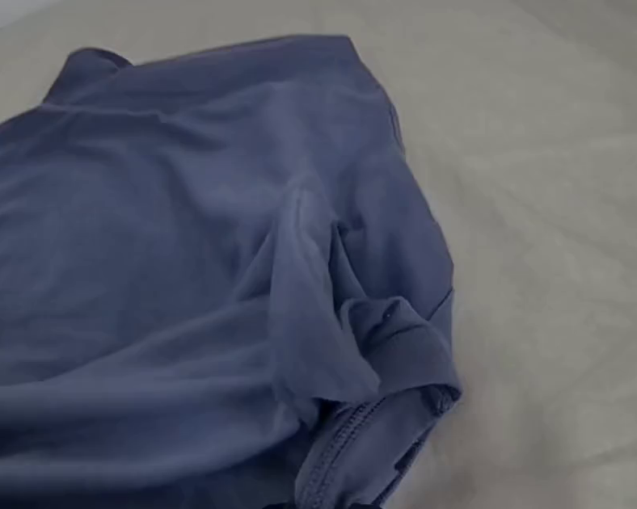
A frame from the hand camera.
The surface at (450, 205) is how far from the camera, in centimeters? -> Its depth is about 19.3 centimeters.
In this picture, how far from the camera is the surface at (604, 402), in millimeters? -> Depth: 128 millimeters.
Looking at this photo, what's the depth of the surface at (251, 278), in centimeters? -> Its depth is about 16.2 centimeters.
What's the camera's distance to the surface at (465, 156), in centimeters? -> It's 21.4 centimeters away.
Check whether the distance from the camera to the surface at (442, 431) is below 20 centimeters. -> yep
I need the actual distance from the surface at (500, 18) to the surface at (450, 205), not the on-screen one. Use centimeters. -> About 25.0 centimeters, straight-line.
